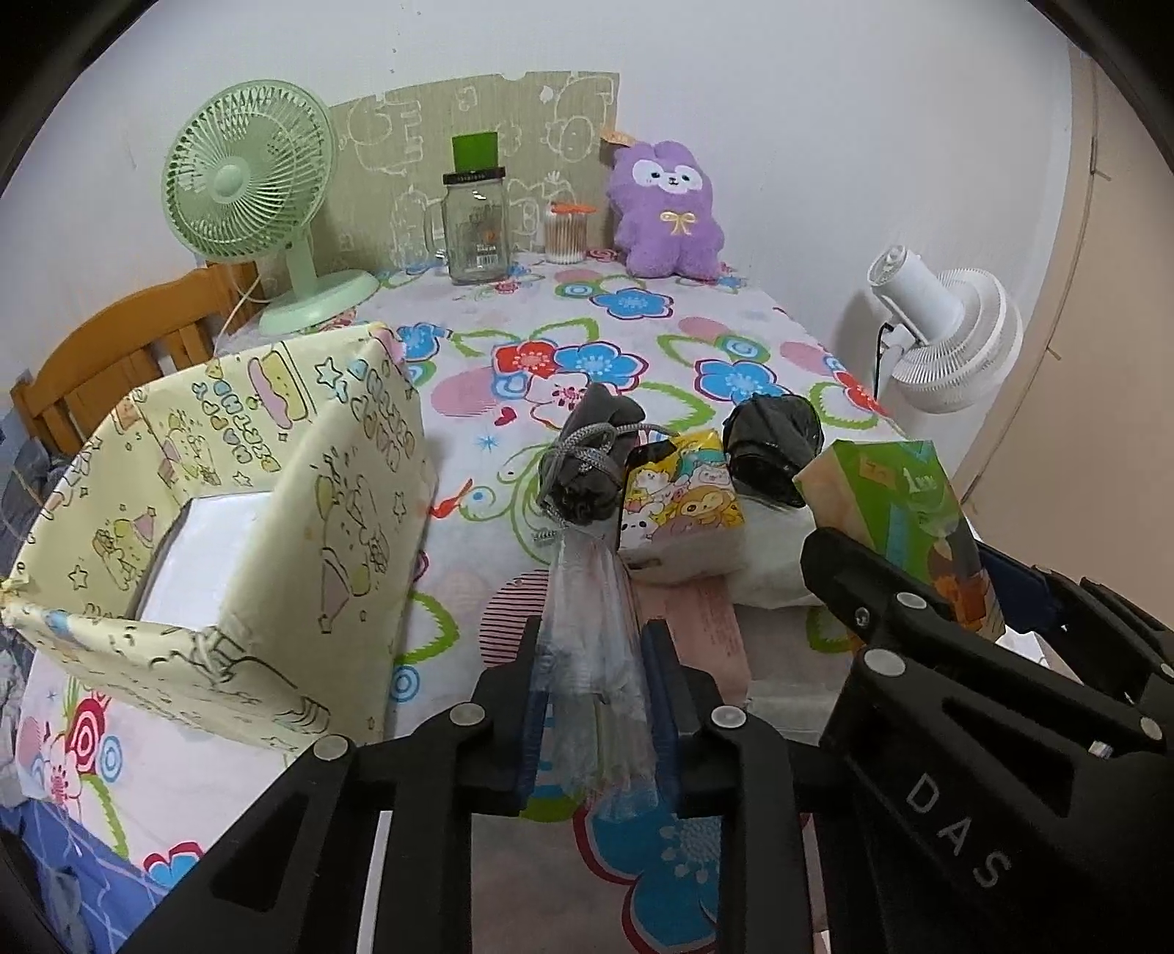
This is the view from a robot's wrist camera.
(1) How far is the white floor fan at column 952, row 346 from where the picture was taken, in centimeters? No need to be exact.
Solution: 49 cm
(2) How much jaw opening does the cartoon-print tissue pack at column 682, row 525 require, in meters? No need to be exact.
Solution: 0.05 m
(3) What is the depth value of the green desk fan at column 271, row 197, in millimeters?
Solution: 276 mm
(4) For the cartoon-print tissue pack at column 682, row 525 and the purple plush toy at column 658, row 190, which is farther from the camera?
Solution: the purple plush toy
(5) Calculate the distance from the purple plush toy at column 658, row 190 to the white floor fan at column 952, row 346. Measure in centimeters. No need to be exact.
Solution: 49 cm
